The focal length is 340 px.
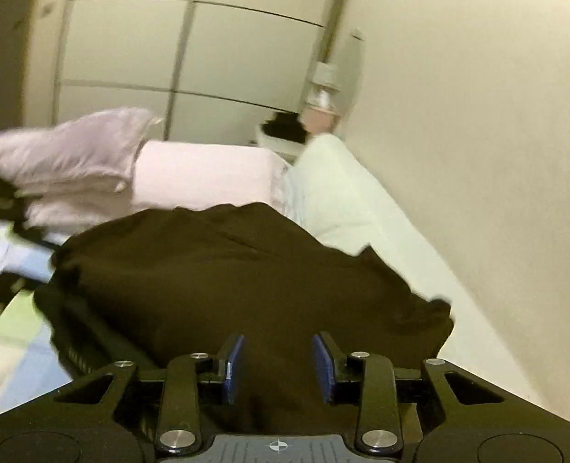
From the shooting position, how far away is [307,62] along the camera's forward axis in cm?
196.2

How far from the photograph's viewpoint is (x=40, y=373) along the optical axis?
477 millimetres

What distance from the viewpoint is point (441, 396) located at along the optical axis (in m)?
0.07

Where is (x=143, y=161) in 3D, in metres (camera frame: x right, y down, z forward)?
(-0.398, -0.207, 0.915)

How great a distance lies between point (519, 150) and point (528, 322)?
313 millimetres

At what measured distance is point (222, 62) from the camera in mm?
1904

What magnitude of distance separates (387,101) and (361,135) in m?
0.21

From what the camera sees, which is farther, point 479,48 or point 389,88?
point 389,88

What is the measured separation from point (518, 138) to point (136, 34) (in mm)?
2078

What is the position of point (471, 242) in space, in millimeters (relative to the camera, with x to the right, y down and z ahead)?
(386, 16, 640)

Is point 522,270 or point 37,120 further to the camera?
point 37,120

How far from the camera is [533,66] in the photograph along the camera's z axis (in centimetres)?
47.6

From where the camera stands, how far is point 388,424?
0.06 meters

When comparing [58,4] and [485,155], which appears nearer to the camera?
[485,155]

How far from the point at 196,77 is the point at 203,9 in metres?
0.45

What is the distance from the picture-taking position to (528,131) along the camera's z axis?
50.6cm

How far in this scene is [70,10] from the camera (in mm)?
1555

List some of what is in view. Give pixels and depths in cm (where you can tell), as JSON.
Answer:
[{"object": "white pillow", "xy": [339, 197], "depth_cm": 91.8}, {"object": "brown garment", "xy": [242, 289]}]
